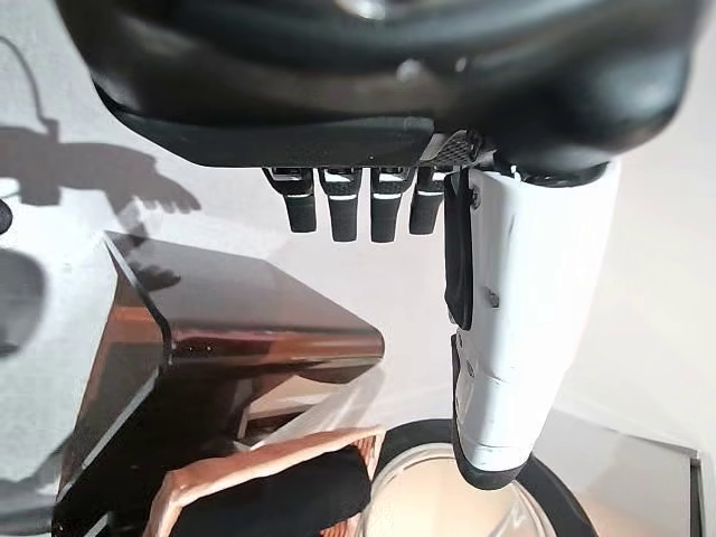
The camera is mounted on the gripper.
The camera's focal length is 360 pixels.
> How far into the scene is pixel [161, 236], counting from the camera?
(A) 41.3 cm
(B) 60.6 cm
(B) 60.6 cm
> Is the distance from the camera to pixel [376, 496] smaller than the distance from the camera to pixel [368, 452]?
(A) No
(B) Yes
(A) No
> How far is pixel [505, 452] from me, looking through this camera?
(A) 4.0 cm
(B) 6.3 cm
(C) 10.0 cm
(C) 10.0 cm
